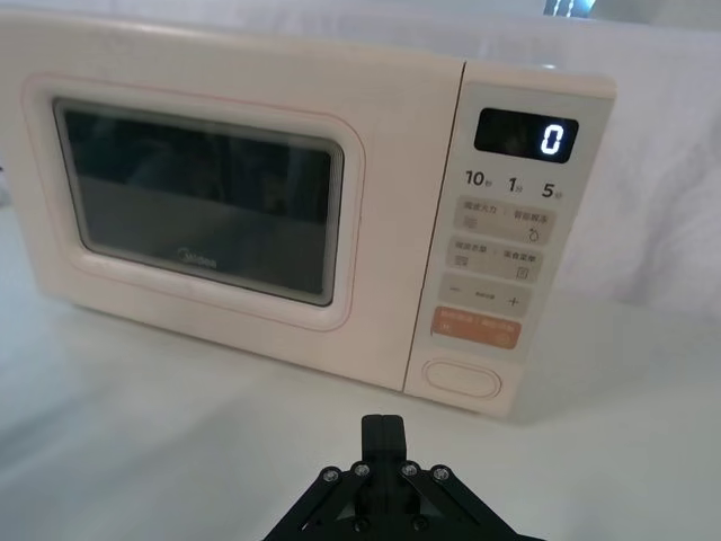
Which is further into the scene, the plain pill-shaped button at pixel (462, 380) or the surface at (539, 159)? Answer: The plain pill-shaped button at pixel (462, 380), I'd say.
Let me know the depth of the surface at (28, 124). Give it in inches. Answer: 12.9 inches or so.
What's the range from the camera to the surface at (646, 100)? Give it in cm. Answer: Roughly 52.4 centimeters.
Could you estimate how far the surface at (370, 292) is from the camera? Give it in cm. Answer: The camera is 31.7 centimeters from the surface at (370, 292).
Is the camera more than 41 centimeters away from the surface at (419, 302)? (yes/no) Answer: No
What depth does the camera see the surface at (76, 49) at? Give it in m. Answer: It's roughly 0.291 meters from the lens.
